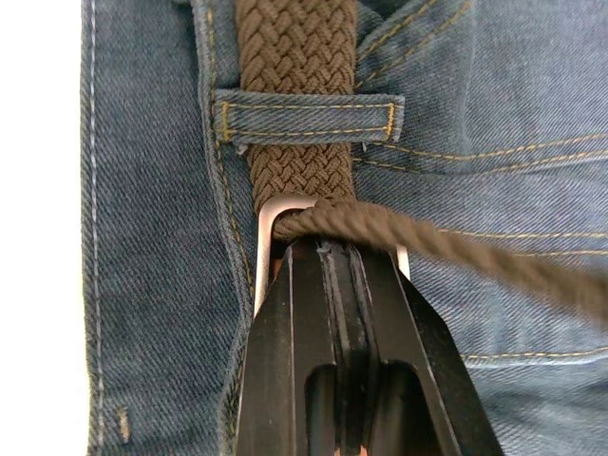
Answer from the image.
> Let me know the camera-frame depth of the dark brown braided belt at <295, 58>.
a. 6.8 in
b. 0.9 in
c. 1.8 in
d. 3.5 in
d.
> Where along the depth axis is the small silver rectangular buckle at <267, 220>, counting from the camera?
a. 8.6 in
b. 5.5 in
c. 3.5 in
c.
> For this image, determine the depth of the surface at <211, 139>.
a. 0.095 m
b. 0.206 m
a.
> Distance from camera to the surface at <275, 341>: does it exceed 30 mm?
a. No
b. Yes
b.
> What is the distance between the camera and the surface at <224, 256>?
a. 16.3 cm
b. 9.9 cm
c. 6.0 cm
b.
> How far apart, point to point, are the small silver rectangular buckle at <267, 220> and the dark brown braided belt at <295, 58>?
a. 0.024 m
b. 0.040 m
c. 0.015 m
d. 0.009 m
b.
